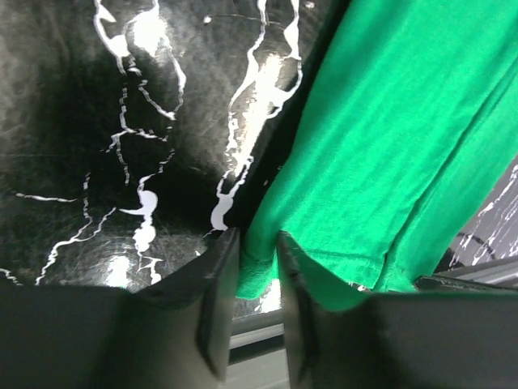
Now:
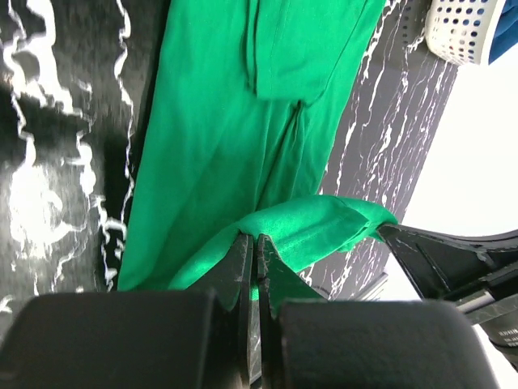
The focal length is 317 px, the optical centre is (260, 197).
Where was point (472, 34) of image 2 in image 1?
out of view
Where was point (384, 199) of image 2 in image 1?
out of view
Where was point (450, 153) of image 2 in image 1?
out of view
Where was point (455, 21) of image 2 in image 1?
out of view
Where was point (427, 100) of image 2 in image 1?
out of view
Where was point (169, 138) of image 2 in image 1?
out of view
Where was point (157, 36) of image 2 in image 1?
out of view
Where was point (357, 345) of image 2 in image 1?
on the gripper
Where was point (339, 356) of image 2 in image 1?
on the gripper
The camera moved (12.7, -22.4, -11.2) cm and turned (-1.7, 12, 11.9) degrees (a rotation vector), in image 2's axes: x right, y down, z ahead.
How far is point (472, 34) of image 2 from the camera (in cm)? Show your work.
Same point in image 1: out of view, so can't triangulate
Depth by eye ≈ 37.3 cm
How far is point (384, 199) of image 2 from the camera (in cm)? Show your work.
Same point in image 1: out of view, so can't triangulate
Depth by eye ≈ 58.5 cm
